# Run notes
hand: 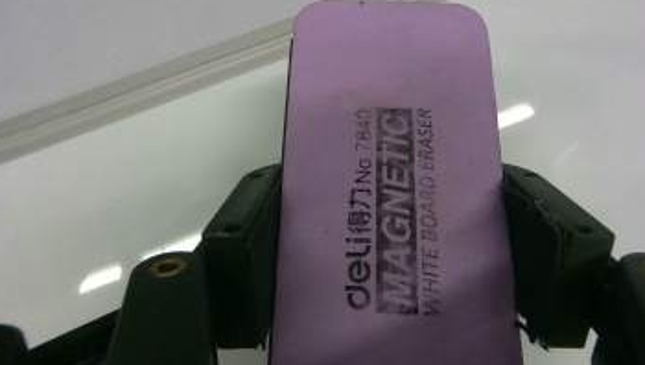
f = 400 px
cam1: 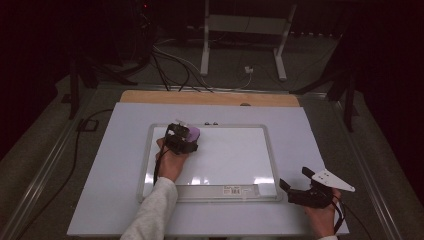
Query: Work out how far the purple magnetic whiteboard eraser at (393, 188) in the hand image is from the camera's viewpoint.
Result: ~8.3 cm
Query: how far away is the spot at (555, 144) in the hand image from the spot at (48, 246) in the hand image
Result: ~18.0 cm
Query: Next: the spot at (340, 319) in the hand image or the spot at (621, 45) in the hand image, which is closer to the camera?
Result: The spot at (340, 319) in the hand image
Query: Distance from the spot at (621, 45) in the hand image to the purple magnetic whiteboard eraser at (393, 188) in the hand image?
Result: ~13.7 cm
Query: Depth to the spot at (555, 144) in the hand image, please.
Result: ~13.8 cm
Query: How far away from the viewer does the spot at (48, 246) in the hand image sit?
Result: ~14.2 cm
